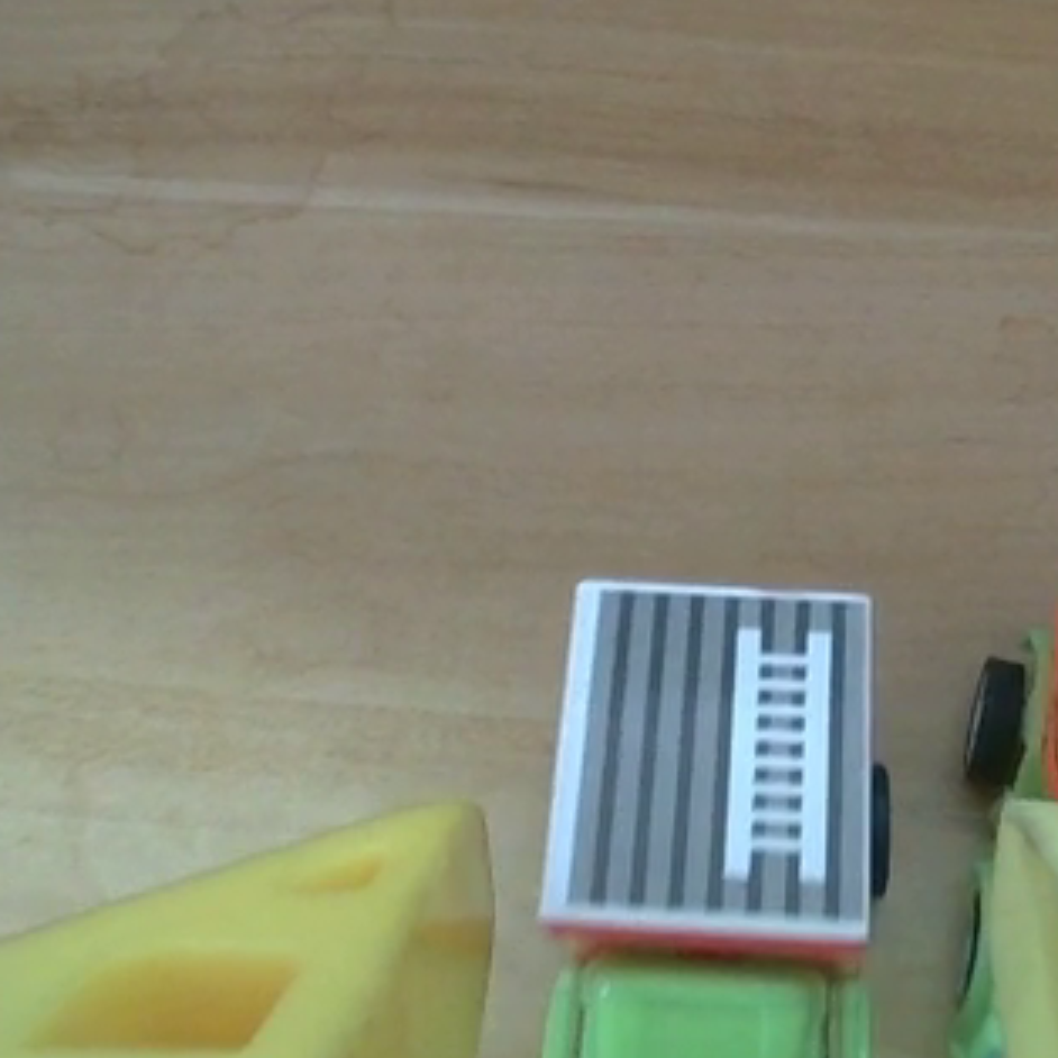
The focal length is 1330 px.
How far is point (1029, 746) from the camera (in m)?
0.127
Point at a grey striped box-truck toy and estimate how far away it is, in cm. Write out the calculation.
Pixel: (712, 783)
Endpoints: (704, 943), (721, 587)
Size in pixels = √((721 − 704)² + (943 − 587)²) = 356 px
Real size ≈ 2.9 cm
Distance from the camera = focal length × real size ÷ size in pixels = 1330 × 2.9 ÷ 356 = 10.8 cm
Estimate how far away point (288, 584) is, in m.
0.155
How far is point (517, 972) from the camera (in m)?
0.134
